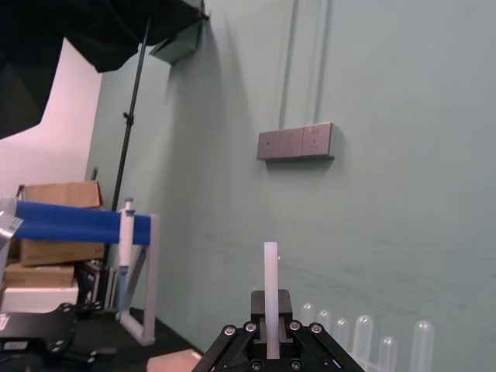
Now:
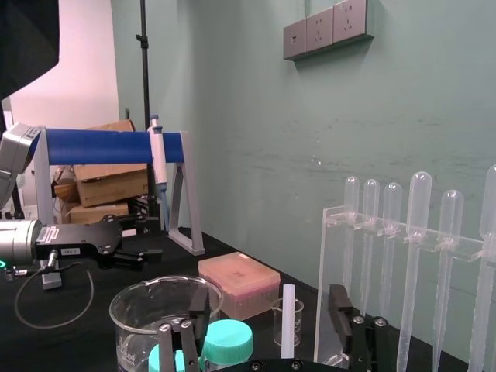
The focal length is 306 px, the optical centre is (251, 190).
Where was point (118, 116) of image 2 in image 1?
[85, 173]
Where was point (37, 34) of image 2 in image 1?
[27, 96]
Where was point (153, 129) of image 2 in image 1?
[126, 211]
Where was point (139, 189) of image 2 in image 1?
[91, 253]
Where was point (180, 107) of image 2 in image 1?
[152, 179]
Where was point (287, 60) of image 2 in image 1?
[259, 160]
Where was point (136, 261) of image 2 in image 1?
[86, 362]
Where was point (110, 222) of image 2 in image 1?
[65, 312]
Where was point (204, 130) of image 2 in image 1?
[172, 206]
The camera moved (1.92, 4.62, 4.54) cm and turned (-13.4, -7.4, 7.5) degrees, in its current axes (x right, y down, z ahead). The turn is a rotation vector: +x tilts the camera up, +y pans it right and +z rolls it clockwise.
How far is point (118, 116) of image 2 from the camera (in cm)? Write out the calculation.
Match in image 1: (85, 173)
Lens distortion: small
Corrected for the turn = (85, 173) rotated by (13.4, 7.4, -7.5) degrees = (123, 121)
Disparity in x = 123 - 118 = 5 px, too small to triangulate
Depth ≈ 255.7 cm
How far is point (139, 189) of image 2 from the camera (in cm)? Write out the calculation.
Match in image 1: (91, 253)
Lens distortion: small
Corrected for the turn = (91, 253) rotated by (13.4, 7.4, -7.5) degrees = (146, 195)
Disparity in x = 146 - 139 = 7 px, too small to triangulate
Depth ≈ 188.1 cm
